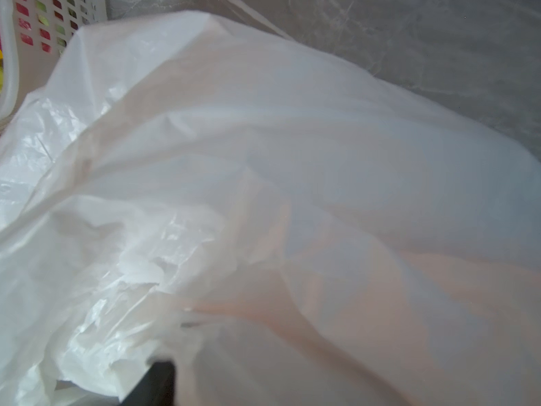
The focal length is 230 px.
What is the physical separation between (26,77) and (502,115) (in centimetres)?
32.5

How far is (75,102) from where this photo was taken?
0.323ft

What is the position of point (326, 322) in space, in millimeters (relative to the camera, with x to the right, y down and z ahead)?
(23, 47, 99)

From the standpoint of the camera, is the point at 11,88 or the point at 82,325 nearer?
the point at 82,325

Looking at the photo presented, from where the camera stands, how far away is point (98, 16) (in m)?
0.236

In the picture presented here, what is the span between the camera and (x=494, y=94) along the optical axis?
13.3cm

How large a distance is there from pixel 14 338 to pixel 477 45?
253 millimetres

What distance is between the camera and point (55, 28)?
190 mm

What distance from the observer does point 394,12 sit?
0.477 feet

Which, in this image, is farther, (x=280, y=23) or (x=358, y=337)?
(x=280, y=23)

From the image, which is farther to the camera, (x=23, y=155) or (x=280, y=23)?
(x=280, y=23)

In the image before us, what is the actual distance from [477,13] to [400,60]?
0.129 feet

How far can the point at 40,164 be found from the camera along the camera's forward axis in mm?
106

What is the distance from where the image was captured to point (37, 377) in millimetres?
97

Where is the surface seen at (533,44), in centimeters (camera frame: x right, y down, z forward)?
(13.7, -7.8, 12.4)

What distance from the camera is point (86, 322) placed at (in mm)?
95

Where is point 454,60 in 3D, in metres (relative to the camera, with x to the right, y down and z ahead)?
(0.107, -0.078, 0.137)

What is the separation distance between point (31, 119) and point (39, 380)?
112 mm

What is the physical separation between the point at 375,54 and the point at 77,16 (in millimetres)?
276

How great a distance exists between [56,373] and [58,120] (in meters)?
0.106

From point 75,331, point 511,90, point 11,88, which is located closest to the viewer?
point 75,331

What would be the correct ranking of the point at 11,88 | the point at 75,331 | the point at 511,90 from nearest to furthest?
the point at 75,331 < the point at 511,90 < the point at 11,88

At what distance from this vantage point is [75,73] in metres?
0.098
